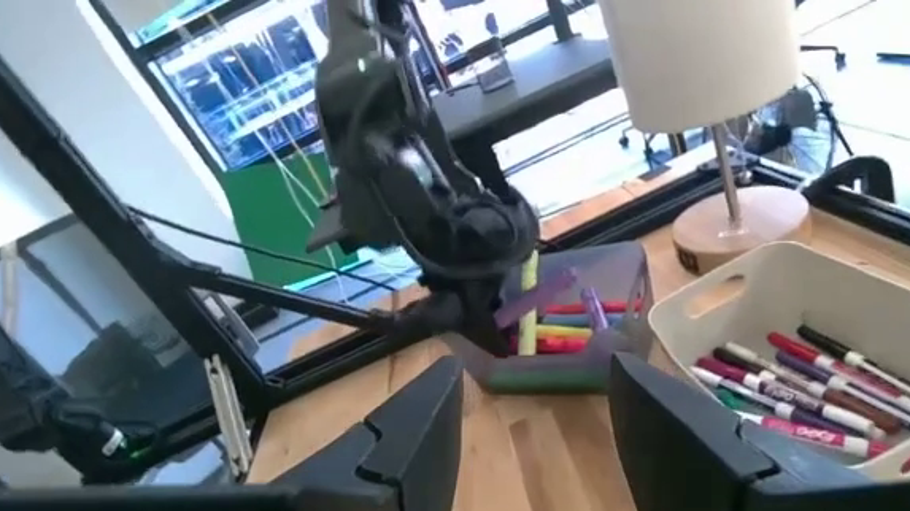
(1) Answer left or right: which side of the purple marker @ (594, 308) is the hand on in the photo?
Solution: left
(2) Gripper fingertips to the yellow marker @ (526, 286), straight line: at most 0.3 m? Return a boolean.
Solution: false
